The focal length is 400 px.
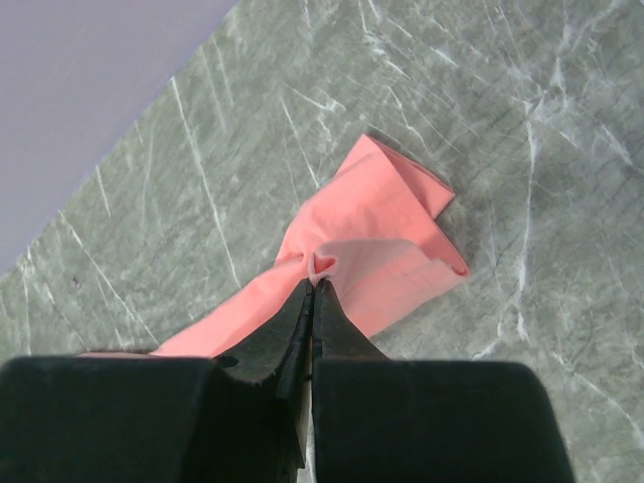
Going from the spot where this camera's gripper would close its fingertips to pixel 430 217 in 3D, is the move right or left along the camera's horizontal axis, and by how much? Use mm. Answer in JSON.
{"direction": "right", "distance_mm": 82}

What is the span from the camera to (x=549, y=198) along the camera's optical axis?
0.29 meters

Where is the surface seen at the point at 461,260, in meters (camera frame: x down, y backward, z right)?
(0.016, -0.306, 0.102)

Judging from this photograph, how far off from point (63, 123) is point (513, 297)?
445mm

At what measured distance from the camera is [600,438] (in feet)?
0.94

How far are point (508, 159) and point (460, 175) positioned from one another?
0.04m

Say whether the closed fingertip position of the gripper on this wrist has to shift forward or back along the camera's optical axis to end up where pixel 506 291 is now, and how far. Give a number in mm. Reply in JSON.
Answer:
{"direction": "forward", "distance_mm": 154}

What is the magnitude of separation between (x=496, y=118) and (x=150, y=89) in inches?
13.44

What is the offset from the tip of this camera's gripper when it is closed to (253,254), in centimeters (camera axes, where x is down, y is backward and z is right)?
(-0.4, -24.1, -7.0)

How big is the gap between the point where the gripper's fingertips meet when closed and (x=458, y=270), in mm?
187

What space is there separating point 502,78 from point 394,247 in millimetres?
171

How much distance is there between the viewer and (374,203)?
0.31m

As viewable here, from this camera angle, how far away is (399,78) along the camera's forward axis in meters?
0.32

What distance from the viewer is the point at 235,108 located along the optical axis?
1.256 ft

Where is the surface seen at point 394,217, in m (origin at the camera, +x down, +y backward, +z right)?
(-0.017, -0.306, 0.050)

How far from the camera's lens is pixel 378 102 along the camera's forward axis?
0.33 metres

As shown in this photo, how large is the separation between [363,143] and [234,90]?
0.15 meters

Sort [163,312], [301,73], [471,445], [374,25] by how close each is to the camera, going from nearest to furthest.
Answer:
[471,445]
[374,25]
[301,73]
[163,312]

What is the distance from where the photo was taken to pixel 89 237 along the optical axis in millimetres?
482

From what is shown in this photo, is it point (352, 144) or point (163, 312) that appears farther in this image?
point (163, 312)

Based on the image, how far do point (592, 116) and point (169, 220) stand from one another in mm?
395

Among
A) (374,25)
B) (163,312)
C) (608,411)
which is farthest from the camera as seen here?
(163,312)

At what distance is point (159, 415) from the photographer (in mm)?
31

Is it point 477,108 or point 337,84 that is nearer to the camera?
point 477,108

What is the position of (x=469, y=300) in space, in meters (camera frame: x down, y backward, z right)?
(0.049, -0.314, 0.111)

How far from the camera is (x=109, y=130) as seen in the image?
0.43m

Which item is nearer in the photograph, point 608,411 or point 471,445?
point 471,445
